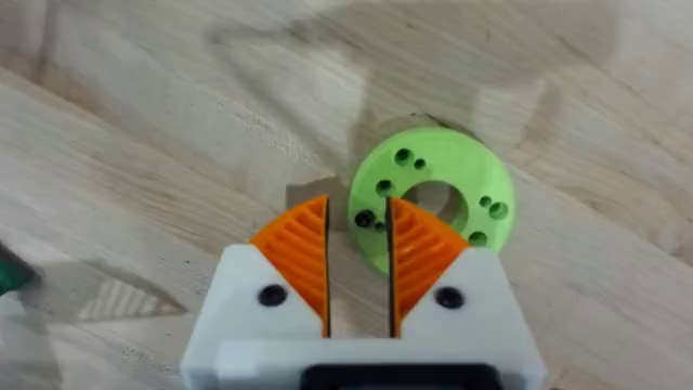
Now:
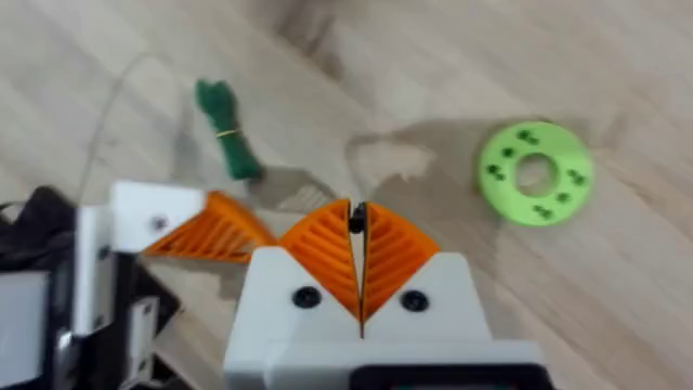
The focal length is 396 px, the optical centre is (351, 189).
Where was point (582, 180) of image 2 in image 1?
[500, 208]
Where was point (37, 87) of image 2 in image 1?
out of view
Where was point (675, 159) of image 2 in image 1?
[631, 144]
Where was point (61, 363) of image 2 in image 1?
out of view
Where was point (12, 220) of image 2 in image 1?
out of view
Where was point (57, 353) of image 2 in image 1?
out of view
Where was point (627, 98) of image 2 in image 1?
[552, 63]
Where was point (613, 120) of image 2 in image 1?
[536, 102]
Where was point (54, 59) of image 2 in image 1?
out of view
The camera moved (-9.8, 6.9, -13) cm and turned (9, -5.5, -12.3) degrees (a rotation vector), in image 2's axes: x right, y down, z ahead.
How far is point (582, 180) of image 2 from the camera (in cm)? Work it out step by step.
Match in image 1: (500, 208)
Lens distortion: small
With the camera's turn undone = (500, 208) rotated by (-9, 5.5, 12.3) degrees = (535, 311)
Disparity in y = 311 - 180 = 131 px
Pixels from centre = 311 - 189 = 122 px
Depth = (focal length × move down - pixels from centre × move ahead) / disparity = (396 × 6.9 - 122 × (-13)) / 131 = (2732.4 - (-1586)) / 131 = 4318.4 / 131 = 33.0 cm
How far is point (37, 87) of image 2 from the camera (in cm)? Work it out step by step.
Match in image 1: out of view, so can't triangulate
Depth ≈ 42.3 cm
